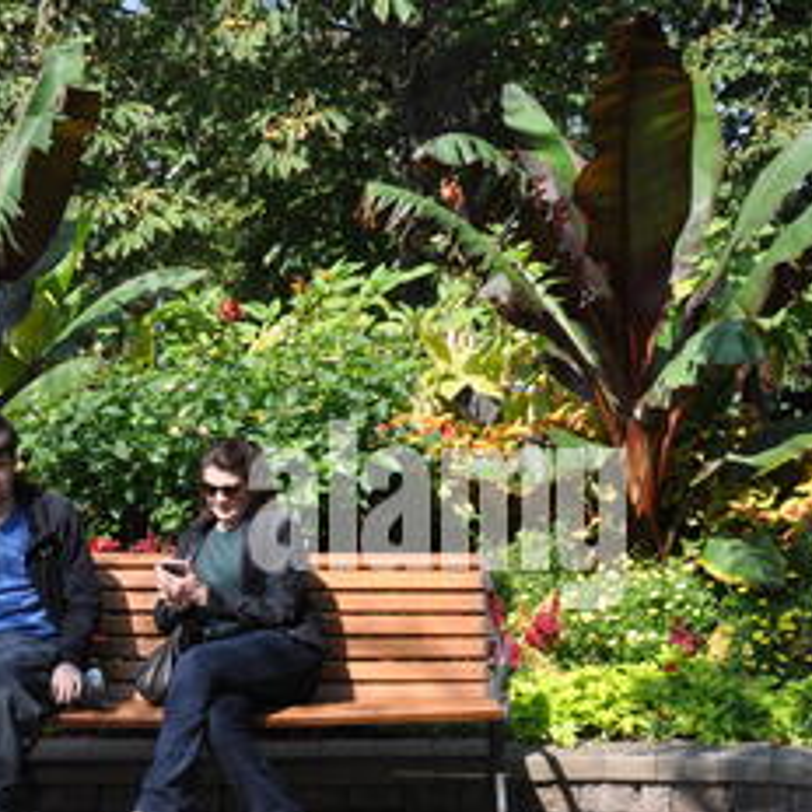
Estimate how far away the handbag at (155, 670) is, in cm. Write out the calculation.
Endpoints: (174, 635), (150, 704)
Physical size ≈ 26.1 cm
Size in pixels = √((174 - 150)² + (704 - 635)²) = 73 px
Focal length ≈ 1840 px
Depth = focal length × physical size / size in pixels = 1840 × 26.1 / 73 = 657.9 cm
